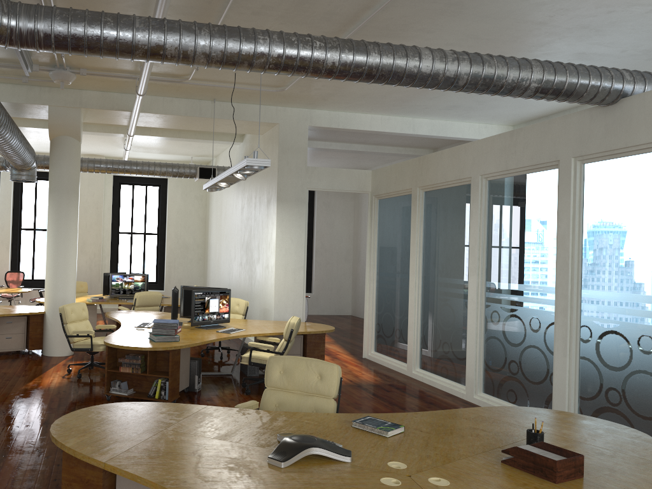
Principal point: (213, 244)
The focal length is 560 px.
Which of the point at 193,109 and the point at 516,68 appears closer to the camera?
the point at 516,68

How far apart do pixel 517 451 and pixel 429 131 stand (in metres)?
8.49

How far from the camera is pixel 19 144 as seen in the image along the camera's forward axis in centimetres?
909

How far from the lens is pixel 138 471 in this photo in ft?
9.24

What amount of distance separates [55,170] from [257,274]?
4.23 meters

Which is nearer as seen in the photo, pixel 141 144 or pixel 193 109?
pixel 193 109

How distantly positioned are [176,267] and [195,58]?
12.2 m

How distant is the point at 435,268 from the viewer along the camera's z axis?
8330mm

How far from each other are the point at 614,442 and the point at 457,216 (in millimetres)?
4724

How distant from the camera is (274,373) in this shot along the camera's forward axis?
4579 mm

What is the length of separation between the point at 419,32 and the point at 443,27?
0.88 ft

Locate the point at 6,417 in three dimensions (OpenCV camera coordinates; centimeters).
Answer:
(-221, 185, 605)

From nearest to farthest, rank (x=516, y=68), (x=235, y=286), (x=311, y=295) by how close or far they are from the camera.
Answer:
(x=516, y=68) < (x=235, y=286) < (x=311, y=295)

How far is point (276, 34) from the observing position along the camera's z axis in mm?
4652

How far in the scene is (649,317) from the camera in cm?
506

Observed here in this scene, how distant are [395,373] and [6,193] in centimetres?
1145

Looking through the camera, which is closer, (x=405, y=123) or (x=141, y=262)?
(x=405, y=123)

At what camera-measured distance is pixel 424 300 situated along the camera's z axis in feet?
28.2

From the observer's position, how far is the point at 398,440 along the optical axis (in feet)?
11.2

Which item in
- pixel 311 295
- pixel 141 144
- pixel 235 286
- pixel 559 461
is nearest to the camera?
pixel 559 461

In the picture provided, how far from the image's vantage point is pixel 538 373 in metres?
6.31

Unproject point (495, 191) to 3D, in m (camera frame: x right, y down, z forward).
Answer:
(3.56, -0.66, 7.11)

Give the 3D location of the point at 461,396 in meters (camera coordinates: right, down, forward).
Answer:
(3.31, 2.03, 7.53)
